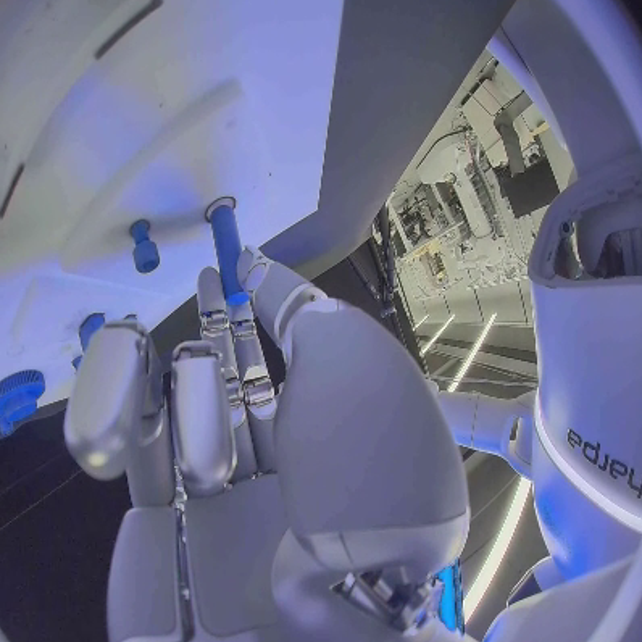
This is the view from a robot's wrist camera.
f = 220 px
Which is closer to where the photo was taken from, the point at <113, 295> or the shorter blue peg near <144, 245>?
The shorter blue peg near <144, 245>
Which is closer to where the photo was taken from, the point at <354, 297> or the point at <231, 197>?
The point at <231, 197>
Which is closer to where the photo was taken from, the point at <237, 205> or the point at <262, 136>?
The point at <262, 136>
